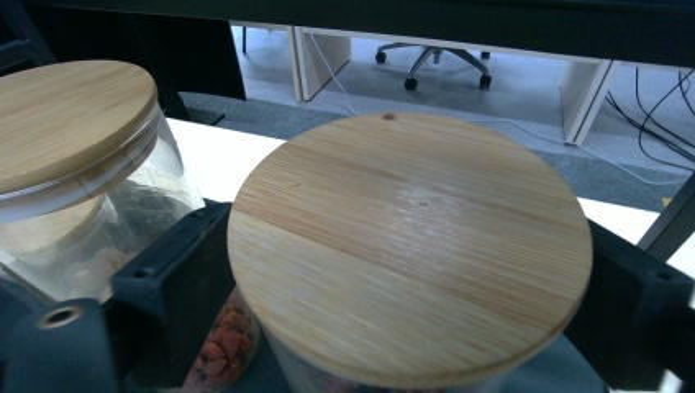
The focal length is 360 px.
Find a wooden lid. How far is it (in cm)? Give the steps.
Pixel: (412, 236)
Endpoints: (230, 251), (590, 251)
Size in pixels = 590 - 230 = 360 px
Real size: about 6.1 cm
Depth = focal length * real size / size in pixels = 360 * 6.1 / 360 = 6.1 cm
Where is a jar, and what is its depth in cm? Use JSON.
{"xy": [97, 192], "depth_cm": 9.7}
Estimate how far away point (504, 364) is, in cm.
4.7
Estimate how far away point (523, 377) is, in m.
0.19
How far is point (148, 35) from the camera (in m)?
1.29
